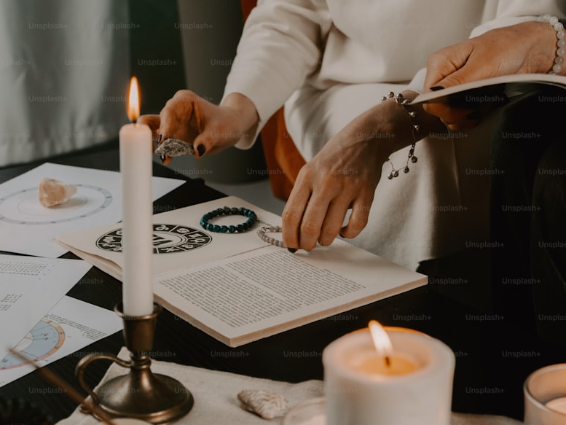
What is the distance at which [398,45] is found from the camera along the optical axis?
133cm

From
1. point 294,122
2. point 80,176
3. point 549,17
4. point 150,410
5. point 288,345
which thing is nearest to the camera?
point 150,410

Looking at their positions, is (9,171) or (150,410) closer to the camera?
(150,410)

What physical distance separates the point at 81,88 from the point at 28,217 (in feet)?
5.89

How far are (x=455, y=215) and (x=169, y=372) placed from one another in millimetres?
708

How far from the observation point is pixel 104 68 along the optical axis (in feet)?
9.05

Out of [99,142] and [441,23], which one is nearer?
[441,23]

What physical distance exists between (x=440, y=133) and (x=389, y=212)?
0.52ft

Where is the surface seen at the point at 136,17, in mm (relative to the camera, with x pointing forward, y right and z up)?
(2926, -585, 780)

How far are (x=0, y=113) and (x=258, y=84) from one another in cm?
156

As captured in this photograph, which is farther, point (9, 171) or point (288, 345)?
point (9, 171)

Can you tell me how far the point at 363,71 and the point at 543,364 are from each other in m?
0.82

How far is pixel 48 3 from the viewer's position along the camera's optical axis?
2.57 m

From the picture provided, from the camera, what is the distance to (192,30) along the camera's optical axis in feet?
7.89

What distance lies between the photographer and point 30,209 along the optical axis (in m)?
1.08

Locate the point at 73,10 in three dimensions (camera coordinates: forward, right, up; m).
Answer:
(2.64, -0.76, 0.73)

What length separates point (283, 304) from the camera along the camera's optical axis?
761 millimetres

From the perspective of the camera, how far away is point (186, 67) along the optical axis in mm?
2534

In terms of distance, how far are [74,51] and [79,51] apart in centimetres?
2

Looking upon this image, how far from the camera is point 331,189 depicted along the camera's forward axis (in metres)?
0.94

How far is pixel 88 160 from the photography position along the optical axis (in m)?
1.32

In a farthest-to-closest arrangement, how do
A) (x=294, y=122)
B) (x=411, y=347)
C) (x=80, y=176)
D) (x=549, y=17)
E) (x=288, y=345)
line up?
(x=294, y=122) → (x=80, y=176) → (x=549, y=17) → (x=288, y=345) → (x=411, y=347)

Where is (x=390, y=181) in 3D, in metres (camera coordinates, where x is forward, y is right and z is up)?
(1.24, 0.18, 0.05)
